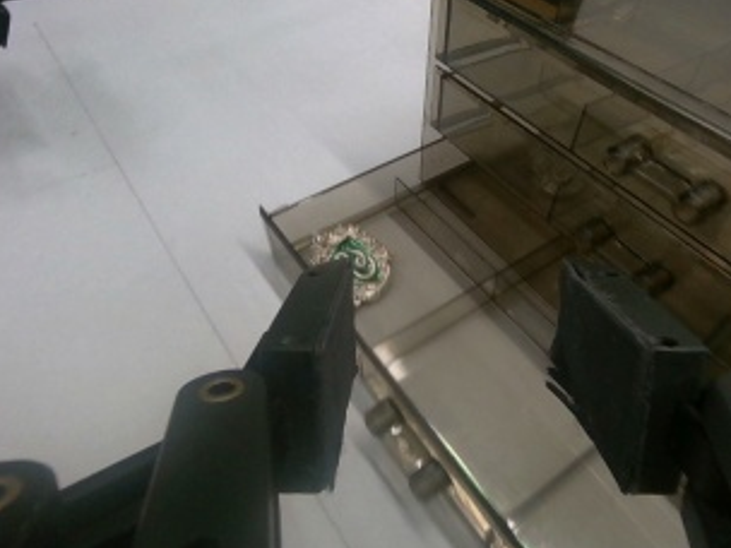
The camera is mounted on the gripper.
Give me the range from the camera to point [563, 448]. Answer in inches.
Approximately 7.1 inches.
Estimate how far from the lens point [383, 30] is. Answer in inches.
Approximately 15.2 inches.
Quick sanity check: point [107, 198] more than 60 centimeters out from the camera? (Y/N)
N.
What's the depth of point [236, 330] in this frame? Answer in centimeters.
Approximately 21.9 centimeters.
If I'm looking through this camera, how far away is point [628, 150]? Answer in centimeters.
Approximately 14.5 centimeters.
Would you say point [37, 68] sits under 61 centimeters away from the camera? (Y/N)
Y.
